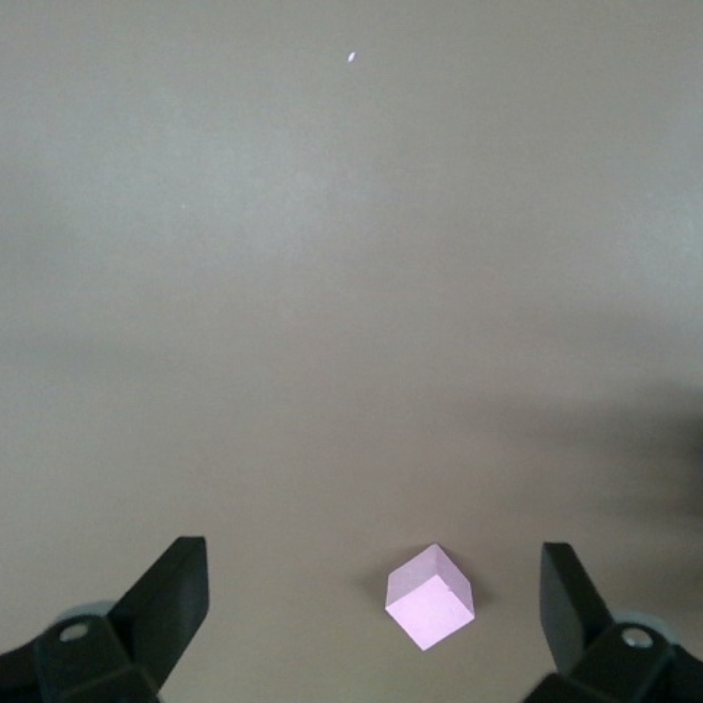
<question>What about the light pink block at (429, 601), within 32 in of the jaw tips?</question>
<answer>yes</answer>
